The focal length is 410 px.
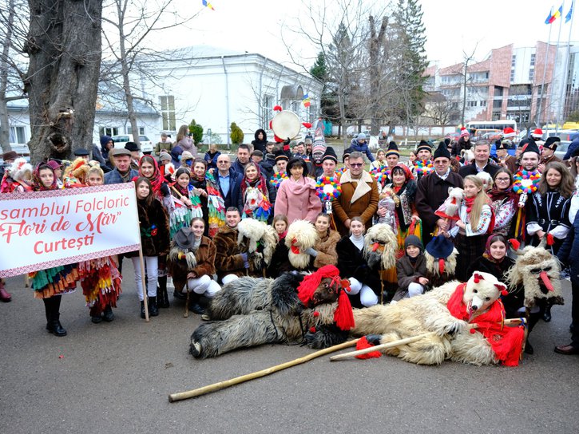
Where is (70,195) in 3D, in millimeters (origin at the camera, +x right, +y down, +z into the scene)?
(-2479, -239, 4616)

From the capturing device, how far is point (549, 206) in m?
5.07

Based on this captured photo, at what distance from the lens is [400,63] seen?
15645 millimetres

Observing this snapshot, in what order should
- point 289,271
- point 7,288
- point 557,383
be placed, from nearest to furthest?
point 557,383, point 289,271, point 7,288

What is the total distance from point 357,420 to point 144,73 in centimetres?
1014

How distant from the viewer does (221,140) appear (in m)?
29.7

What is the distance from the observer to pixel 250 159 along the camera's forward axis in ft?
26.2

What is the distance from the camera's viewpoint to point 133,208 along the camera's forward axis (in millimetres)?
5040

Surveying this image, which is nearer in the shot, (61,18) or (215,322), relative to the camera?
(215,322)

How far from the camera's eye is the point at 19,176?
545 cm

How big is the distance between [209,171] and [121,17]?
7.05 meters

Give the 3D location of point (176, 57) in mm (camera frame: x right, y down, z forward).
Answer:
(-3708, -5269, 13449)

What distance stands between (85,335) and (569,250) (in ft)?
17.8

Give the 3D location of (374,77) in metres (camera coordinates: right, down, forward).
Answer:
(3.07, -5.06, 14.92)

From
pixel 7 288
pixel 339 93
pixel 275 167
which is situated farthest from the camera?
pixel 339 93

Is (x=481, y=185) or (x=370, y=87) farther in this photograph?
(x=370, y=87)

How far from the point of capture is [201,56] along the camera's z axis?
93.5 ft

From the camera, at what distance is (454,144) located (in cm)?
1406

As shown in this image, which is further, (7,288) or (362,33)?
(362,33)

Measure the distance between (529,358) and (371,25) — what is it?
40.4 ft

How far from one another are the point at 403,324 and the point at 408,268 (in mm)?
1050

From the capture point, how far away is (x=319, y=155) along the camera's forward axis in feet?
28.7

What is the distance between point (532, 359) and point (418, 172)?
3.51 m
